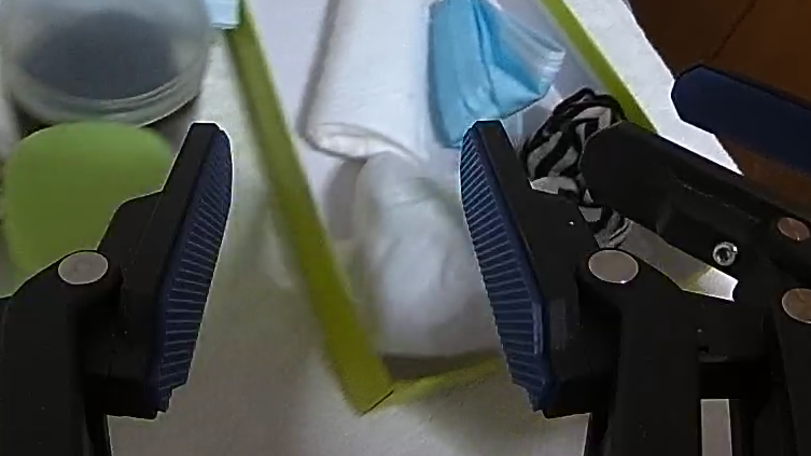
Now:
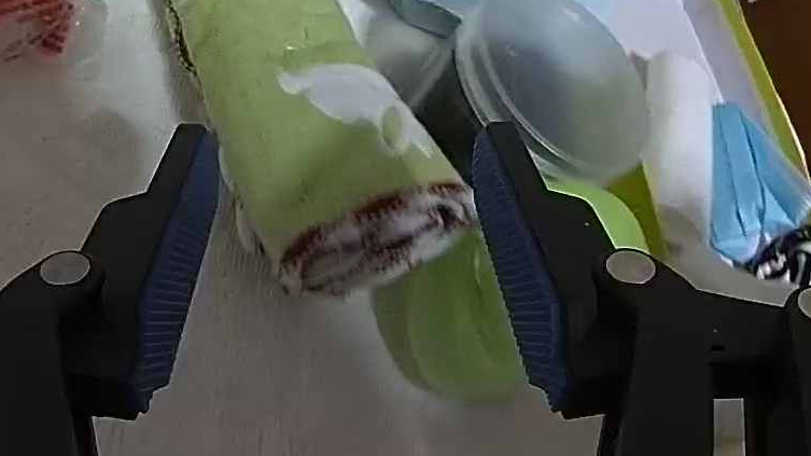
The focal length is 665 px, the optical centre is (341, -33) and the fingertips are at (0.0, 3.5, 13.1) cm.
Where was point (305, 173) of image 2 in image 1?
out of view
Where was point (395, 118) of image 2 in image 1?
out of view
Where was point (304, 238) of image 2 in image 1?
out of view
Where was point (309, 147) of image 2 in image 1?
out of view
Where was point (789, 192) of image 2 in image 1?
[524, 64]
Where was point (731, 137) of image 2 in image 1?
[458, 26]
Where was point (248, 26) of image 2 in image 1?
out of view
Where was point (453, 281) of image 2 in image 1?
[3, 235]
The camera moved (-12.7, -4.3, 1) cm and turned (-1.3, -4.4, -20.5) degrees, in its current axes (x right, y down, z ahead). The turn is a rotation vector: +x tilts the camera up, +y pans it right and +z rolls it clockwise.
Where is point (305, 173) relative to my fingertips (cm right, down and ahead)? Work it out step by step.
In image 1: out of view, so can't triangulate
Estimated depth ≈ 14.2 cm
Right of the camera = (x − centre x) × depth ÷ focal length = (305 − 341) × 14.2 ÷ 665 = -0.8 cm
Down from the camera = (y − centre y) × depth ÷ focal length = (173 − (-33)) × 14.2 ÷ 665 = 4.4 cm
Offset = (right, down, depth) − fingertips = (-0.8, 4.4, 14.2) − (0.0, 3.5, 13.1) = (-0.8, 0.9, 1.1) cm
Between the fingers? maybe
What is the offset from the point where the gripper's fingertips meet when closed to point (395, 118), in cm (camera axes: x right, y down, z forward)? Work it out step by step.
In image 1: out of view, so can't triangulate
Estimated depth ≈ 16.4 cm
Right of the camera = (x − centre x) × depth ÷ focal length = (395 − 341) × 16.4 ÷ 665 = 1.3 cm
Down from the camera = (y − centre y) × depth ÷ focal length = (118 − (-33)) × 16.4 ÷ 665 = 3.7 cm
Offset = (right, down, depth) − fingertips = (1.3, 3.7, 16.4) − (0.0, 3.5, 13.1) = (1.3, 0.2, 3.3) cm
Between the fingers? no
